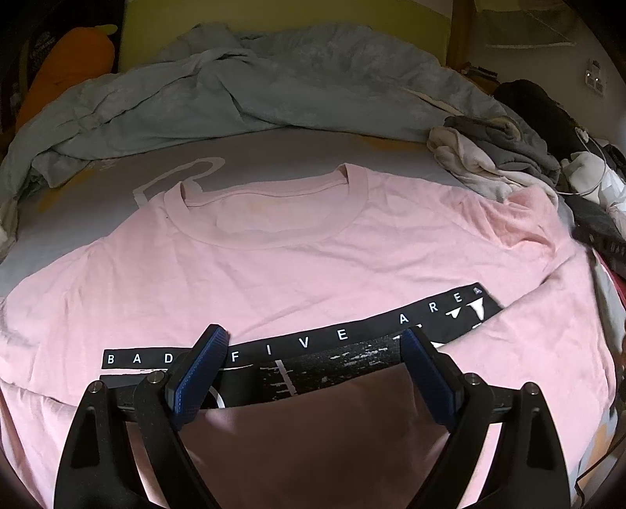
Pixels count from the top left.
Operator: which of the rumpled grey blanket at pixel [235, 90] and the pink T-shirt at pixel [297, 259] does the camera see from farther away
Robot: rumpled grey blanket
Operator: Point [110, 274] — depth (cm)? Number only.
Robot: 13.0
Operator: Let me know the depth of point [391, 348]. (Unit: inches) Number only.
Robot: 4.3
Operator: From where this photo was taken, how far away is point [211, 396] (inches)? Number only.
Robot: 3.5
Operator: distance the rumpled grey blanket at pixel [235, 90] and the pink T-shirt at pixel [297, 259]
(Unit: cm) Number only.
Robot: 35.2
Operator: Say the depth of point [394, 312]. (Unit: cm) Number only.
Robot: 12.6
